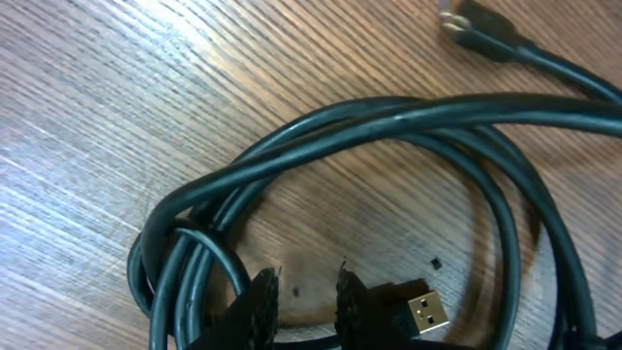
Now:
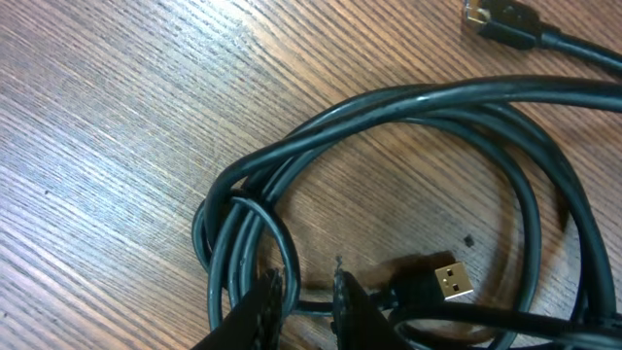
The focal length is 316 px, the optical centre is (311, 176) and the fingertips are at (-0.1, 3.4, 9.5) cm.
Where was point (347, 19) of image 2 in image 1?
[295, 24]
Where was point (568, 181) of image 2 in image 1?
[540, 201]
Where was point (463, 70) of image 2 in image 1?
[422, 81]
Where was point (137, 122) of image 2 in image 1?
[46, 143]
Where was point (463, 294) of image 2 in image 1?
[439, 326]
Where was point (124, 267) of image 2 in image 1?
[36, 319]
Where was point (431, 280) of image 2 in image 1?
[405, 312]
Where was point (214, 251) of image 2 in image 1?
[157, 293]
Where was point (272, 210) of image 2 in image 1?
[223, 242]
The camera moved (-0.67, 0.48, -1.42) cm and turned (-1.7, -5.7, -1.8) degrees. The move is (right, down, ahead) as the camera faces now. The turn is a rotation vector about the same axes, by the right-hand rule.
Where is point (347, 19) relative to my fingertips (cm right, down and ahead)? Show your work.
Match in image 1: (295, 24)
Lens distortion: small
With the camera's turn undone = (295, 24) rotated by (1.7, 5.7, 1.8) degrees = (331, 12)
Shift in x = 331 − 347 = -16 px
Pixels from centre = 331 − 311 = 20 px
Depth = (focal length × move right − pixels from centre × move ahead) ÷ shift = (316 × (-0.67) − 20 × (-1.42)) ÷ (-16) = (-211.72 − (-28.4)) ÷ (-16) = -183.32 ÷ (-16) = 11.5 cm
Right of the camera = (x − centre x) × depth ÷ focal length = (347 − 311) × 11.5 ÷ 316 = 1.3 cm
Down from the camera = (y − centre y) × depth ÷ focal length = (19 − 176) × 11.5 ÷ 316 = -5.7 cm
Offset = (right, down, depth) − fingertips = (1.3, -5.7, 11.5) − (-0.1, 3.4, 9.5) = (1.4, -9.1, 2.0) cm
Would the fingertips close on that exact spot? no
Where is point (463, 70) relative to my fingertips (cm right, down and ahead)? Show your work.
Match in image 1: (422, 81)
Lens distortion: small
With the camera's turn undone = (422, 81) rotated by (1.7, 5.7, 1.8) degrees = (463, 71)
Shift in y = 71 − 70 = 1 px, too small to triangulate
Estimated depth ≈ 11.7 cm
Right of the camera = (x − centre x) × depth ÷ focal length = (463 − 311) × 11.7 ÷ 316 = 5.6 cm
Down from the camera = (y − centre y) × depth ÷ focal length = (70 − 176) × 11.7 ÷ 316 = -3.9 cm
Offset = (right, down, depth) − fingertips = (5.6, -3.9, 11.7) − (-0.1, 3.4, 9.5) = (5.7, -7.3, 2.2) cm
Would the fingertips close on that exact spot? no
